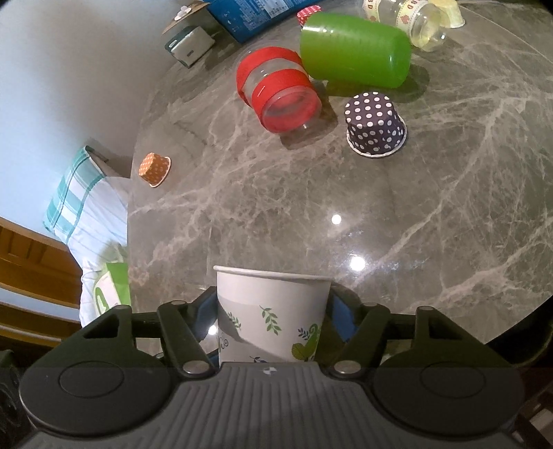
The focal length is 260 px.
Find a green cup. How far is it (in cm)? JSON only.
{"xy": [340, 47], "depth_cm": 16.1}
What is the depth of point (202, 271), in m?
0.231
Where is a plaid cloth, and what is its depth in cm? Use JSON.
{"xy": [81, 177], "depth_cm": 62.2}
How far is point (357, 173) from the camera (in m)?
0.181
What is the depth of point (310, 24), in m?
0.163
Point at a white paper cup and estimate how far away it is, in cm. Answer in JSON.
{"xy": [271, 314], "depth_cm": 10.4}
